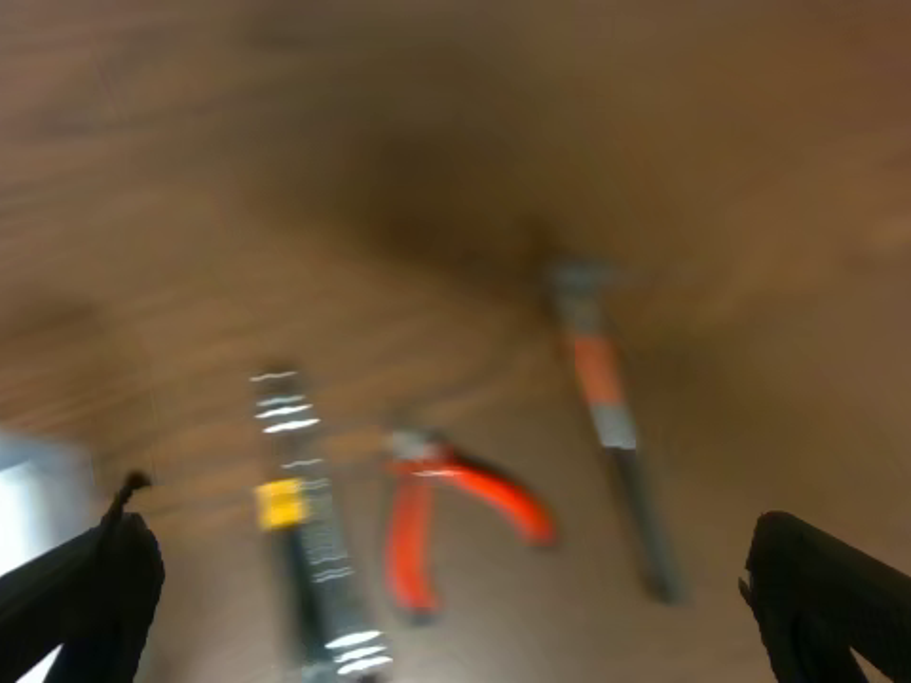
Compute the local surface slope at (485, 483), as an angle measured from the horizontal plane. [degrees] 0
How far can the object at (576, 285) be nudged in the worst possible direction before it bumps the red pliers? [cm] 3.7
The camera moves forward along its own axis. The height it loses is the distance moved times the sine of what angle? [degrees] 78
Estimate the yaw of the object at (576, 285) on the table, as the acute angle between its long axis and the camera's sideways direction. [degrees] 79
